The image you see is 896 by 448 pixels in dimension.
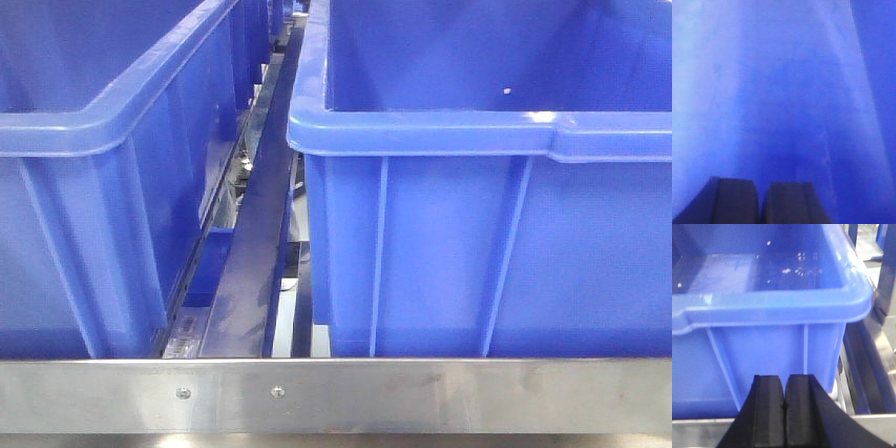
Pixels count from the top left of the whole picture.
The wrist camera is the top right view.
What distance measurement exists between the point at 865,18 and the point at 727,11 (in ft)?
0.511

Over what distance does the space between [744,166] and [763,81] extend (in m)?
0.100

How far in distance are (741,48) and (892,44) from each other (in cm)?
15.3

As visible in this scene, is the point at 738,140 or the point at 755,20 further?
the point at 755,20

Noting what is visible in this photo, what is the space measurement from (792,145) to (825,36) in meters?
0.156

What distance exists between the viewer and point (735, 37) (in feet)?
1.463

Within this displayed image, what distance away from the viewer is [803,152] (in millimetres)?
376

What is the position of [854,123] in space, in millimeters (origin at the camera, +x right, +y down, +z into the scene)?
(68, 11, 406)

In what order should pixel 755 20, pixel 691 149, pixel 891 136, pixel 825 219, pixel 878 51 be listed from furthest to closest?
pixel 755 20, pixel 878 51, pixel 891 136, pixel 691 149, pixel 825 219

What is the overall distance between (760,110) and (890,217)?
0.489 feet

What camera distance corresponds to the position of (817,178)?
1.192 ft

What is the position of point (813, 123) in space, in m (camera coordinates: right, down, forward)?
(0.028, 0.011, 0.397)

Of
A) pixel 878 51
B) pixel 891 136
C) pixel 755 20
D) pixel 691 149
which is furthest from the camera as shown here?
pixel 755 20

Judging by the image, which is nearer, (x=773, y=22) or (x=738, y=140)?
(x=738, y=140)

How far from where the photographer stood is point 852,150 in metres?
0.387

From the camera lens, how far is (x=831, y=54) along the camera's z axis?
0.457m

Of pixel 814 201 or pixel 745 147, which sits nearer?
pixel 814 201

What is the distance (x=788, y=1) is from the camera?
49.8cm

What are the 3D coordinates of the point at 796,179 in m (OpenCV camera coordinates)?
(0.011, 0.058, 0.358)

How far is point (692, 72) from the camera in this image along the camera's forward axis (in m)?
0.405

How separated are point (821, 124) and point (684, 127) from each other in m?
0.130

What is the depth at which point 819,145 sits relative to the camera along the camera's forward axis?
1.258 ft

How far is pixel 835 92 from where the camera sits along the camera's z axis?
425 mm
